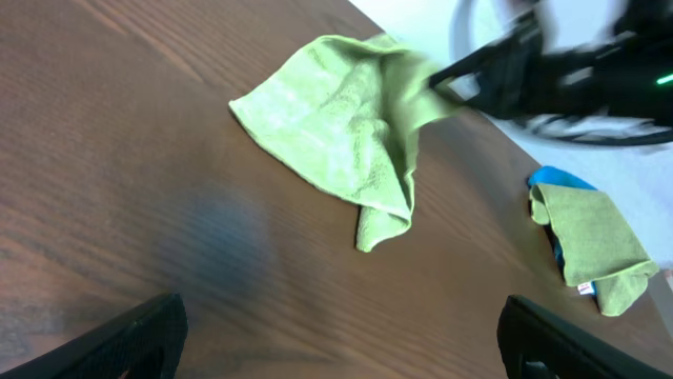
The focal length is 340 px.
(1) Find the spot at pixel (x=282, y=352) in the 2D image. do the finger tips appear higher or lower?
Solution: Higher
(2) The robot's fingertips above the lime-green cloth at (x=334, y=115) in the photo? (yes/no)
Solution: No
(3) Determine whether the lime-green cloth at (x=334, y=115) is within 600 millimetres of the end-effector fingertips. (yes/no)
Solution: Yes
